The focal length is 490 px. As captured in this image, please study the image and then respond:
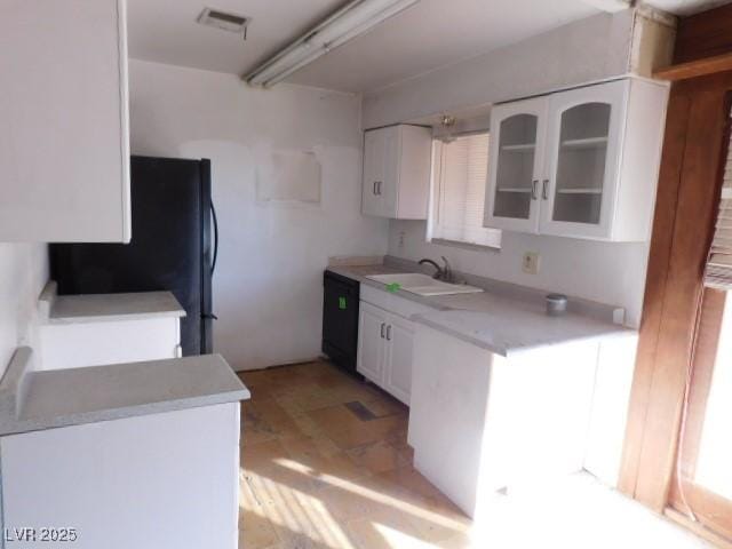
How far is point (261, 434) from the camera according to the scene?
2854 mm

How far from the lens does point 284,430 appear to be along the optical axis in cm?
291

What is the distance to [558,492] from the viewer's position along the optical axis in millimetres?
2385

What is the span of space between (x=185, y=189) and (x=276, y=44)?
980 mm

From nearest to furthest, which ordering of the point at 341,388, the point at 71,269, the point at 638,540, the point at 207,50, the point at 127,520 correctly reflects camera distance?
the point at 127,520, the point at 638,540, the point at 71,269, the point at 207,50, the point at 341,388

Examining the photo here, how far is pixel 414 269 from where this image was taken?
386 centimetres

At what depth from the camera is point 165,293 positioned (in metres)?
2.60

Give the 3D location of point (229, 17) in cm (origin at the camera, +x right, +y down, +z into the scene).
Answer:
(-68, -128, 242)

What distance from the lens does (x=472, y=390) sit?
6.95 feet

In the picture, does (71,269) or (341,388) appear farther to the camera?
(341,388)

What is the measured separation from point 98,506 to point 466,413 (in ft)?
4.87

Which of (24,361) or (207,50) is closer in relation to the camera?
(24,361)

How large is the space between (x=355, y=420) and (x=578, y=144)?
203 cm

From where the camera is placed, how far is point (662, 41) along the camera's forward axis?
6.95 ft

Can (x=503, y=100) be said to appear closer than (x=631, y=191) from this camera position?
No

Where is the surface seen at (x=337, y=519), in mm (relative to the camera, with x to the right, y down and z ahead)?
(-123, 1074, 2129)

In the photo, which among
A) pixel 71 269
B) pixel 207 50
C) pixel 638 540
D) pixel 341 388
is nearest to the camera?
pixel 638 540

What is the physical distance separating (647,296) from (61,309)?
2.66 meters

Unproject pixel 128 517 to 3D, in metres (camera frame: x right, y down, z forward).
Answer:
(-0.57, 0.58, 1.16)

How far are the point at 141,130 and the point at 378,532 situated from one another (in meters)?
2.88

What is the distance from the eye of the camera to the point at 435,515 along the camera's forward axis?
7.14ft

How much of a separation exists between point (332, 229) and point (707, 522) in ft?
9.83

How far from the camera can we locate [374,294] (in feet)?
11.2
